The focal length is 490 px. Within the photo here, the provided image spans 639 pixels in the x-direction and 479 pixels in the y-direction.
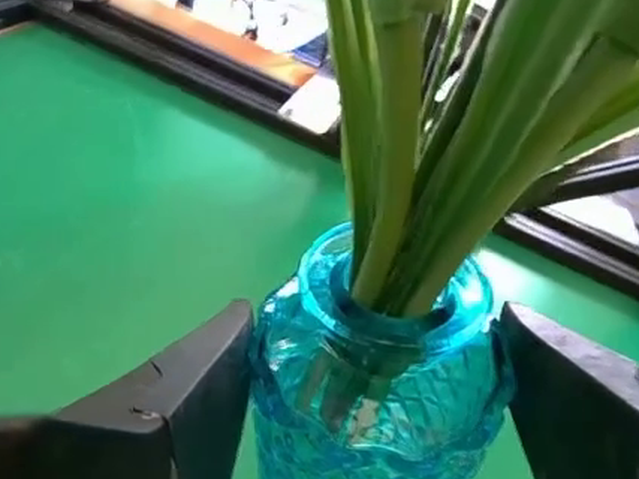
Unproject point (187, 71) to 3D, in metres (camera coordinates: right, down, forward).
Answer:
(-0.134, -0.172, 0.495)

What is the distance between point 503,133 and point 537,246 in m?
0.456

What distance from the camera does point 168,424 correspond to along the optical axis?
0.204 feet

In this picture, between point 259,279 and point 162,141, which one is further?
point 162,141

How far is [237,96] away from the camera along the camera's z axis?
19.22 inches

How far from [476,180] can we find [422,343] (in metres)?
0.031

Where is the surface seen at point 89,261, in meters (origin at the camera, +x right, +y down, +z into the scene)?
(-0.148, 0.014, 0.313)

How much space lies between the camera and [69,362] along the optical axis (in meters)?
0.263

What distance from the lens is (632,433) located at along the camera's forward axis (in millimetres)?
62

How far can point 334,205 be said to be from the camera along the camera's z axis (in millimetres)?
432

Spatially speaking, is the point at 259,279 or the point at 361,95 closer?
the point at 361,95

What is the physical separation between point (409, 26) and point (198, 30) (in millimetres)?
582

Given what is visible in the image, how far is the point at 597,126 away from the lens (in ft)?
0.205

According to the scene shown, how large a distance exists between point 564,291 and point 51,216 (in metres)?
0.435

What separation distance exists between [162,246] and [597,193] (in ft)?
1.245

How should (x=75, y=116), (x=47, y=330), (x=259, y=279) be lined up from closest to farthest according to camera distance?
(x=47, y=330) → (x=259, y=279) → (x=75, y=116)

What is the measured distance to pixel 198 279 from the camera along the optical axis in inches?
13.02

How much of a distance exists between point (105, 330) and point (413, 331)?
0.245 metres

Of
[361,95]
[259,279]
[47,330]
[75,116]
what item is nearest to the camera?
[361,95]

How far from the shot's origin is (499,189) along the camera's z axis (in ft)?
0.219

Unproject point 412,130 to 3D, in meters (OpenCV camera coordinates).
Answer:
(0.013, -0.015, 0.069)

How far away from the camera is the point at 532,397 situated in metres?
0.087

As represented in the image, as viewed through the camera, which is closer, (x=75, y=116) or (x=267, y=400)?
(x=267, y=400)
